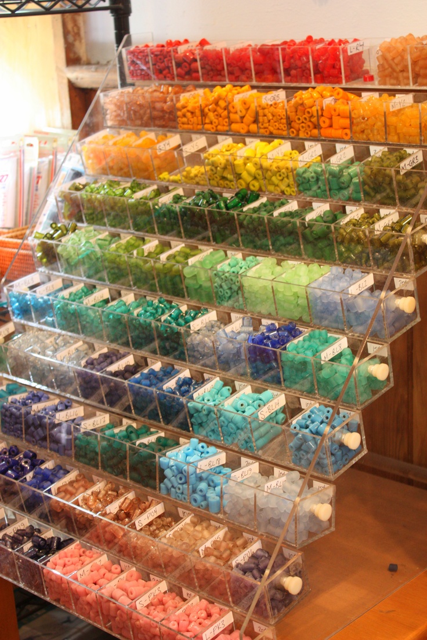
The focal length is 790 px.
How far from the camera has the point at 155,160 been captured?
10.4ft

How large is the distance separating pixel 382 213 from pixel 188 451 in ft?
3.08

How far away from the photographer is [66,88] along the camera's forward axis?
452 centimetres

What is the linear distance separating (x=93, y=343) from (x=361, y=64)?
1401 millimetres

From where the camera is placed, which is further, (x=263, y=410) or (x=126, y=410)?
(x=126, y=410)

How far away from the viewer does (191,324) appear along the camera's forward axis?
102 inches

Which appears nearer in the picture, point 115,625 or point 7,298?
point 115,625

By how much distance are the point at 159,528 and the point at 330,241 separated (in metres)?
1.02

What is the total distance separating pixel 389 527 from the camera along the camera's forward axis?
261cm

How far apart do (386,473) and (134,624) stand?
3.90ft

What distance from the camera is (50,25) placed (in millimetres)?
4438

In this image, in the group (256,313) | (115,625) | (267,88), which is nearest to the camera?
(115,625)

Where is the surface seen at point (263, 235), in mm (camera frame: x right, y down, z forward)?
(167, -287, 2672)

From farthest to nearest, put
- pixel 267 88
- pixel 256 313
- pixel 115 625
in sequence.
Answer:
pixel 267 88 → pixel 256 313 → pixel 115 625

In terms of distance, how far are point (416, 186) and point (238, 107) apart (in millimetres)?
873

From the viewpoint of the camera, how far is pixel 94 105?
3.47m

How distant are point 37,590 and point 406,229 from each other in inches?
61.1

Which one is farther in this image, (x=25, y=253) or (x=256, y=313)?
(x=25, y=253)

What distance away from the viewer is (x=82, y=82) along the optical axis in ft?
14.7

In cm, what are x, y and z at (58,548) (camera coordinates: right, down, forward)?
(-48, 71, 245)

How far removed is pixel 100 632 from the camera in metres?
3.25

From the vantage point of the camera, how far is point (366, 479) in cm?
290

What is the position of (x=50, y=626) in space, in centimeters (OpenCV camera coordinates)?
(-69, 130, 335)
